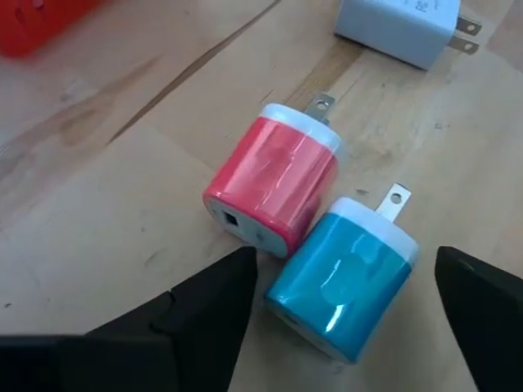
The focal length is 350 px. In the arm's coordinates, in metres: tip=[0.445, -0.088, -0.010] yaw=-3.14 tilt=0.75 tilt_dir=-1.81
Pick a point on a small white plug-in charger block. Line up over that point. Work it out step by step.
Small white plug-in charger block: pixel (404, 27)
Going straight down, the gripper lands at: (347, 260)
Error right in the image ~ 0.025 m
Error up in the image ~ 0.094 m
Image right, in the arm's axes = (cos(yaw), sin(yaw)) = (cos(-3.14), sin(-3.14)) = (-1.000, -0.002)
Image up, in the arm's axes = (-sin(yaw), cos(yaw)) = (0.002, -1.000)
Move = error right * image right + error up * image up = 0.025 * (-1.000, -0.002) + 0.094 * (0.002, -1.000) = (-0.025, -0.094) m
Target = tip + move = (0.445, -0.088) + (-0.025, -0.094) = (0.420, -0.182) m
Length of the move = sqrt((-0.025)**2 + (-0.094)**2) = 0.097 m
Lined up before moving (within 0.02 m)? 0.097 >= 0.02, so no
